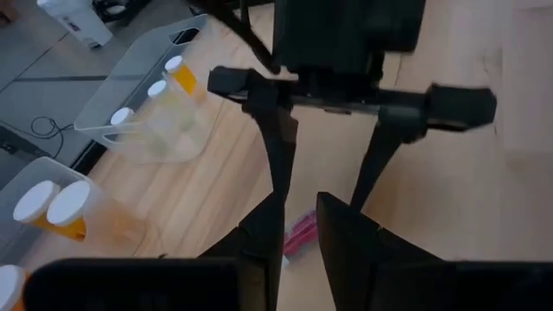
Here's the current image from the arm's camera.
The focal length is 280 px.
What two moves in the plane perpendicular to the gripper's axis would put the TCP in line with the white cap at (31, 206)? Left 25.5 cm / down 8.4 cm.
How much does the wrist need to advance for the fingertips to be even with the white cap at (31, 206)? Approximately 14.4 cm.
